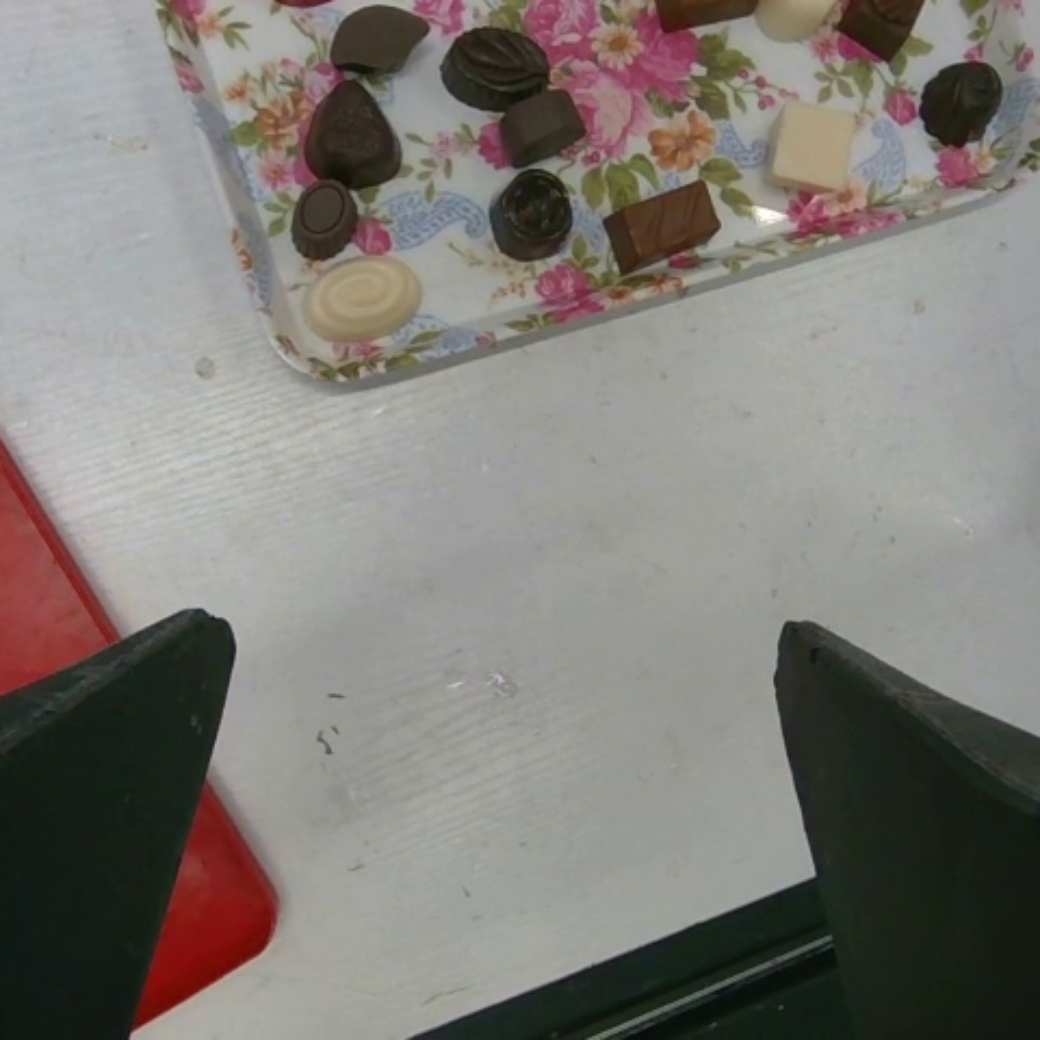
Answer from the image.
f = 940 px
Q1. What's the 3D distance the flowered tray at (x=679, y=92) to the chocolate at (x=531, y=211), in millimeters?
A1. Roughly 76 millimeters in a straight line.

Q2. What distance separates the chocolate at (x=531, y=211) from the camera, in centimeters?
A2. 30.8 centimeters from the camera.

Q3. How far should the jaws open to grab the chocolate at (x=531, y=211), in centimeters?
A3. About 2.7 centimeters, judging by the image.

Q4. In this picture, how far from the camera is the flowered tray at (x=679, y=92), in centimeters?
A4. Estimated at 33.1 centimeters.

